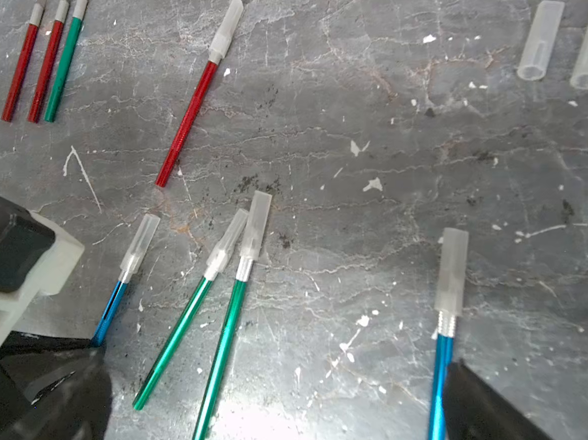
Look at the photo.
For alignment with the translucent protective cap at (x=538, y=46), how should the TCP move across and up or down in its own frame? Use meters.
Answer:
0.131 m to the right, 0.069 m up.
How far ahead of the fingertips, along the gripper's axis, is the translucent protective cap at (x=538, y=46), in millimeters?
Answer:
123 mm.
